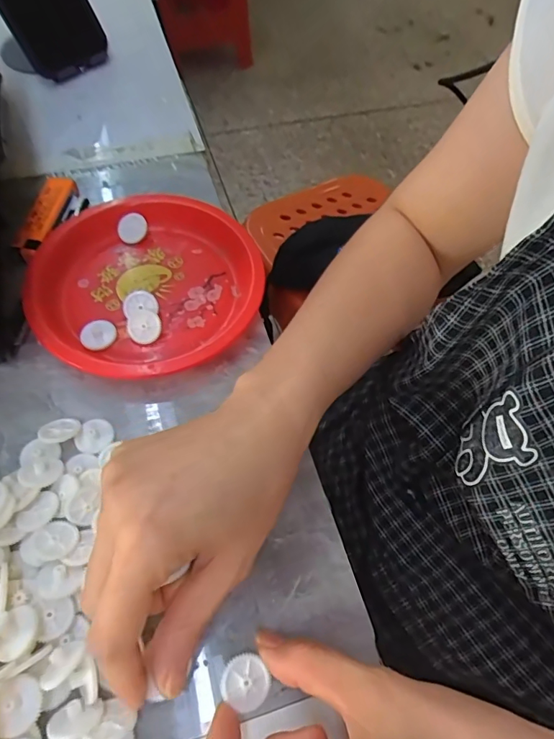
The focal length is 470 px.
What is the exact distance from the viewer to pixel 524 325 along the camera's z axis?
0.755 ft

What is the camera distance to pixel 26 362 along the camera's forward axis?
0.294 m

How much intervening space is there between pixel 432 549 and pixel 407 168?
1.668 m

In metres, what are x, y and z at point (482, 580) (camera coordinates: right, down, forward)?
(0.137, 0.141, 0.308)

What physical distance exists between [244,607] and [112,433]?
12.2cm

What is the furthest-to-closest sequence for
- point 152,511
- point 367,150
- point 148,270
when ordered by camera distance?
point 367,150 → point 148,270 → point 152,511

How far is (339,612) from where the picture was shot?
22.8 cm

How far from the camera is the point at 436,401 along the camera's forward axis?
0.314 m

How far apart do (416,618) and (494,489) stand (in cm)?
13.4

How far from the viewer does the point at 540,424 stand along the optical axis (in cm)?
22.6

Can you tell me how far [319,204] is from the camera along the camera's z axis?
805 mm

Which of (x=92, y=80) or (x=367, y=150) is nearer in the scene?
(x=92, y=80)

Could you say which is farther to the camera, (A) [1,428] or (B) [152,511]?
(A) [1,428]

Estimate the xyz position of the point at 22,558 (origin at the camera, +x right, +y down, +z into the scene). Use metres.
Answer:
(-0.128, 0.095, 0.231)

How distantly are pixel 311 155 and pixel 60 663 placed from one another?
1771 millimetres

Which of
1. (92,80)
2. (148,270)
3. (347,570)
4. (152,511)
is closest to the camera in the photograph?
(152,511)

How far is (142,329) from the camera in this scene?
30.0 cm

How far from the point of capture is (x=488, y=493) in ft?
0.824

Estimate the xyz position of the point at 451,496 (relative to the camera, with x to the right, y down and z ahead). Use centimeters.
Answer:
(11.6, 8.5, 31.0)

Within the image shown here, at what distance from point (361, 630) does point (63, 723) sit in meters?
0.136

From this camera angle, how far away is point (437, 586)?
31.6 cm

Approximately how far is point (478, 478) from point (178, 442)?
0.163 m

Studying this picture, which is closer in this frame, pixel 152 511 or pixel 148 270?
pixel 152 511
